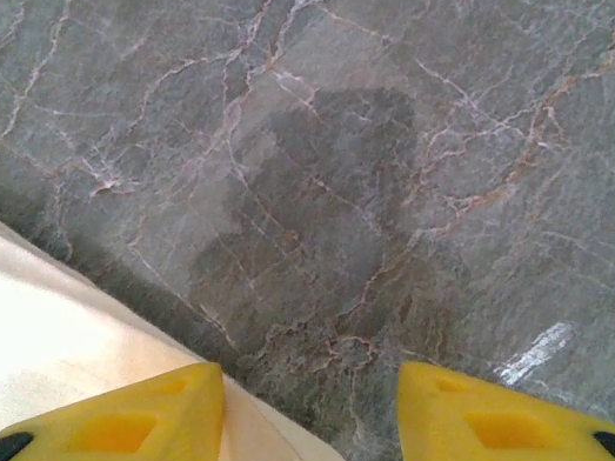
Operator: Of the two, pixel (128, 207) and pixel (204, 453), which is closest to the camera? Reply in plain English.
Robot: Pixel (204, 453) is closest.
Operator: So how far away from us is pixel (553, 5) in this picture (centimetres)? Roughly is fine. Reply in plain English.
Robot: Around 9 centimetres.
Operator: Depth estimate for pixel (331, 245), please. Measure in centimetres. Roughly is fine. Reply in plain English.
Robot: 10 centimetres, roughly.
